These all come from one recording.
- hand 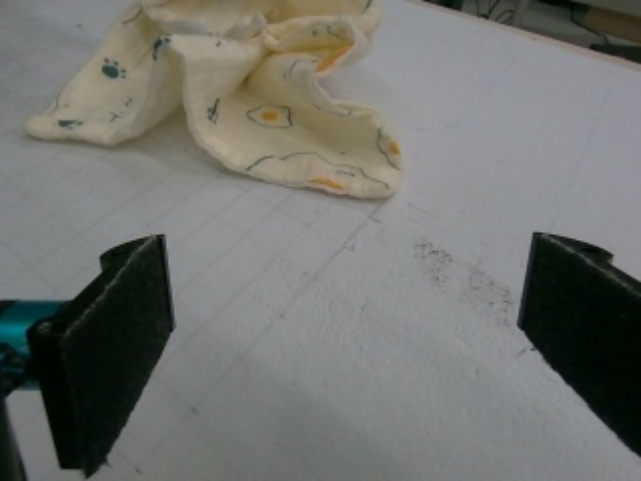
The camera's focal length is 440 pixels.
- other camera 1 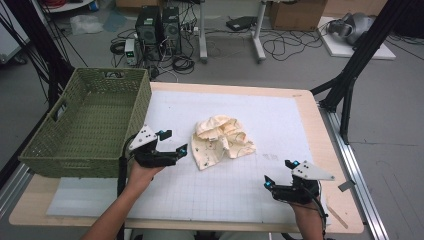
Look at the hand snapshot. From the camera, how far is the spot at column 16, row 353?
2.6 inches, roughly.

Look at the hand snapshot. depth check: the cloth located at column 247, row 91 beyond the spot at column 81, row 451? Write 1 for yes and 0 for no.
1

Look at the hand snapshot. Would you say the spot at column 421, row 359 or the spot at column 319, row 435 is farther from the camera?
That would be the spot at column 421, row 359.

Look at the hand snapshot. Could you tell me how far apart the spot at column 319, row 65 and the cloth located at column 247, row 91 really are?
Best guess: 2.1 inches.

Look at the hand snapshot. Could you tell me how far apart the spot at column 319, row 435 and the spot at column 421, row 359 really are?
Around 1.9 inches, point to point.

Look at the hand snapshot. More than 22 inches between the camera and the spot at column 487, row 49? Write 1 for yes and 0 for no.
0

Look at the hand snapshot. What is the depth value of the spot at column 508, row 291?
7.5 inches or so.

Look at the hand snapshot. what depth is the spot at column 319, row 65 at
Its depth is about 9.1 inches.

